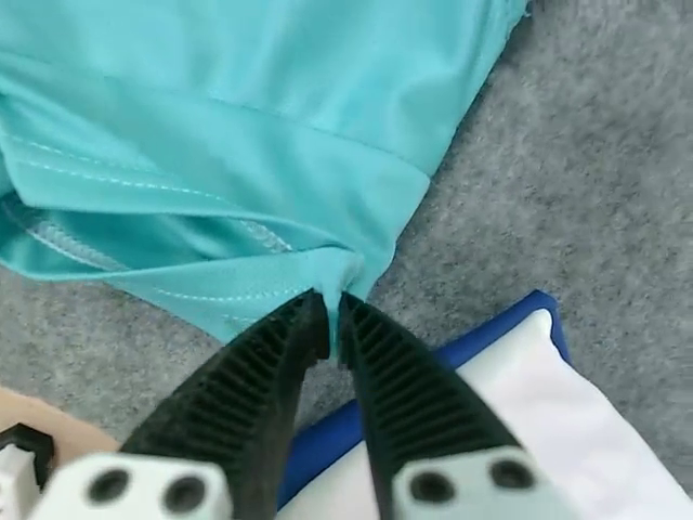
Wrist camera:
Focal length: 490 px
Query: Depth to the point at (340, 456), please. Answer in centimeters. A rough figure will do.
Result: 18
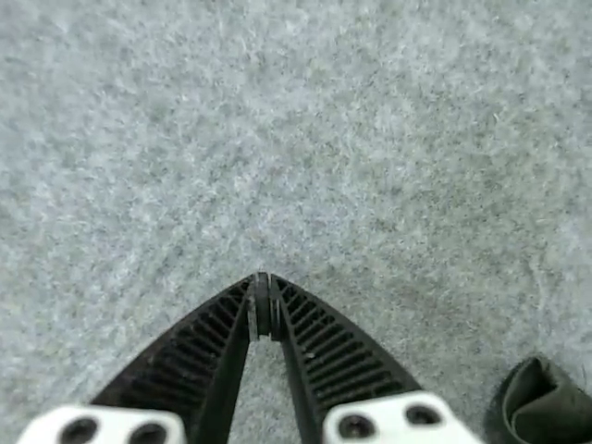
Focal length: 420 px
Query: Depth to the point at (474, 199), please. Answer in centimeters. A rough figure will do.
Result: 16
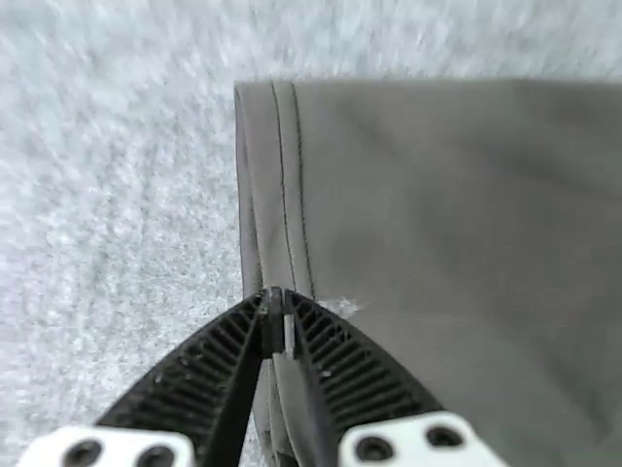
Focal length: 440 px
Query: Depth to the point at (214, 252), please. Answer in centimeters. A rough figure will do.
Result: 17
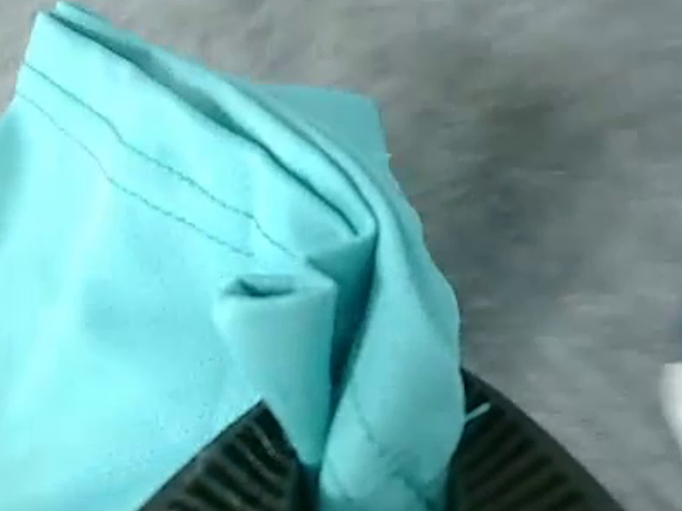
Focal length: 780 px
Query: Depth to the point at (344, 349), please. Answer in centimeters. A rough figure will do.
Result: 12
